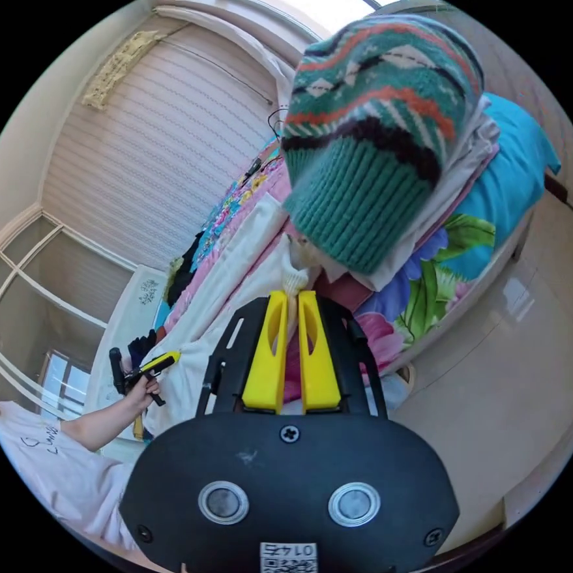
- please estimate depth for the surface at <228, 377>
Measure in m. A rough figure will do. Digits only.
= 0.07
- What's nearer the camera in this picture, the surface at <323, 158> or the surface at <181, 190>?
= surface at <323, 158>
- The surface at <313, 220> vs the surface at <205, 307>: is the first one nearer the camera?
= Yes.
